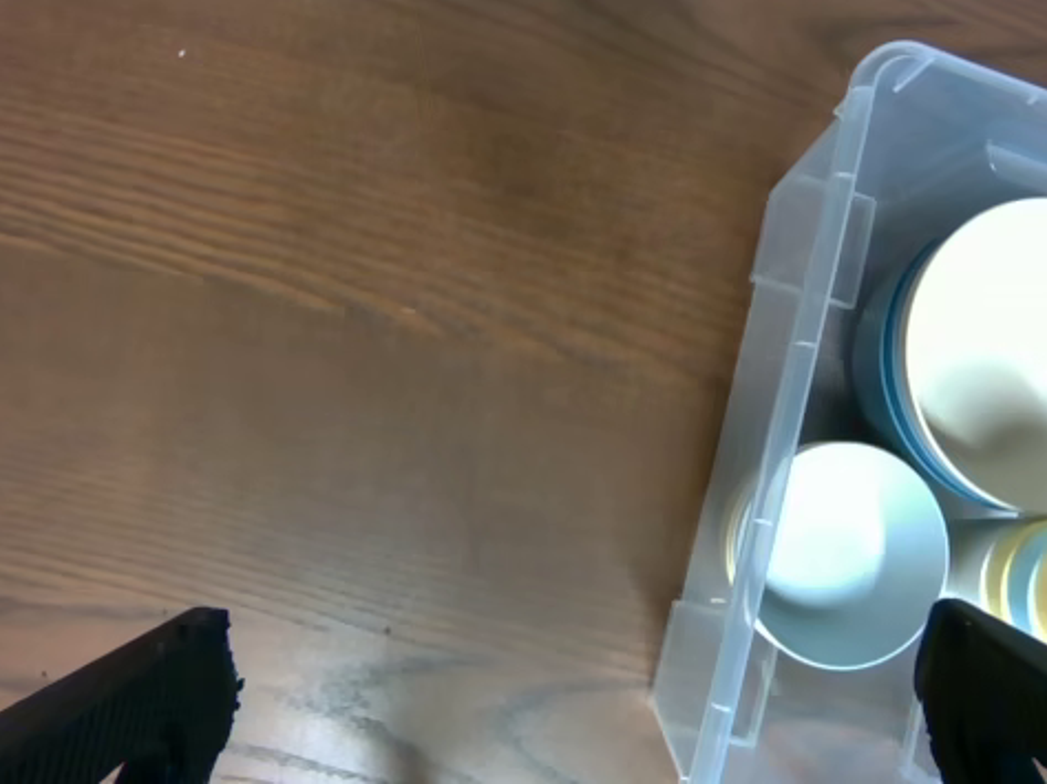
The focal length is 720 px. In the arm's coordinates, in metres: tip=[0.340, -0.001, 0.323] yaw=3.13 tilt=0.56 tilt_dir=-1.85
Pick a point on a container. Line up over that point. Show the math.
Container: at (950, 140)
Going straight down, the gripper lands at: (463, 489)
Error right in the image ~ 0.257 m
Error up in the image ~ 0.195 m
Image right, in the arm's axes = (cos(yaw), sin(yaw)) = (cos(3.13), sin(3.13)) = (-1.000, 0.012)
Image up, in the arm's axes = (-sin(yaw), cos(yaw)) = (-0.012, -1.000)
Move = error right * image right + error up * image up = 0.257 * (-1.000, 0.012) + 0.195 * (-0.012, -1.000) = (-0.259, -0.192) m
Goal = tip + move = (0.340, -0.001) + (-0.259, -0.192) = (0.081, -0.193) m
Length of the move = sqrt((-0.259)**2 + (-0.192)**2) = 0.322 m
Lined up to begin with (within 0.02 m)? 0.322 >= 0.02, so no
